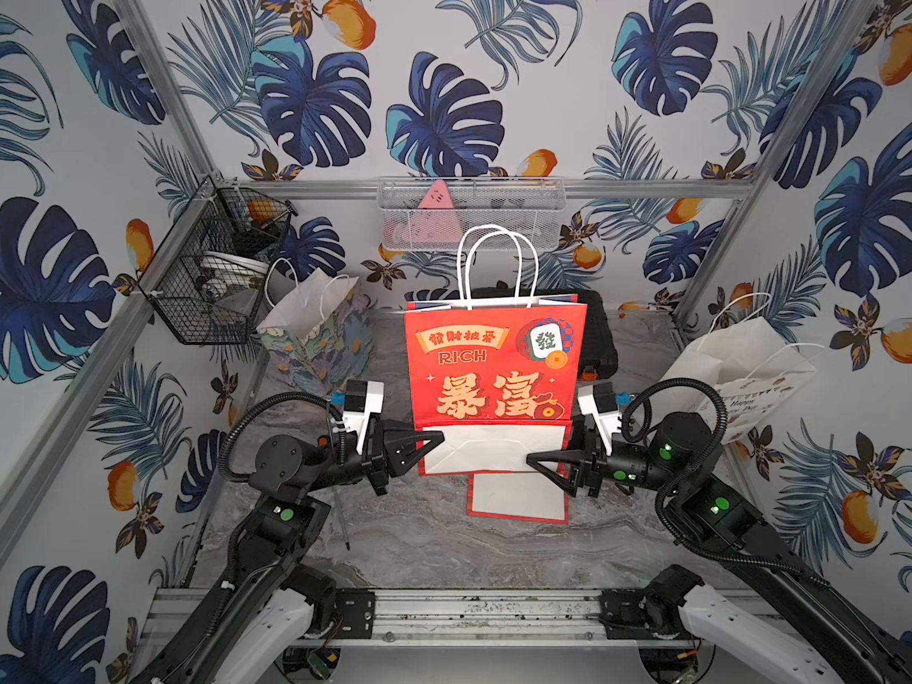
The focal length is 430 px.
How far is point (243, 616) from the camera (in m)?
0.47
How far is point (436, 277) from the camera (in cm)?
118.6
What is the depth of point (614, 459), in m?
0.57
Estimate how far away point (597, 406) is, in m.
0.56
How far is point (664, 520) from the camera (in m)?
0.54
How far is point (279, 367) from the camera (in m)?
0.94
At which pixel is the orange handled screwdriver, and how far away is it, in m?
(337, 495), 0.906 m
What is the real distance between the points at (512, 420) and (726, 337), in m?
0.58
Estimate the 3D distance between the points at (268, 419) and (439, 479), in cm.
44.1
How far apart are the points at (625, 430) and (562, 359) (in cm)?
14.8
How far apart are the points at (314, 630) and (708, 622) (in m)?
0.59
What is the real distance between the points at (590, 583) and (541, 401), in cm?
46.2
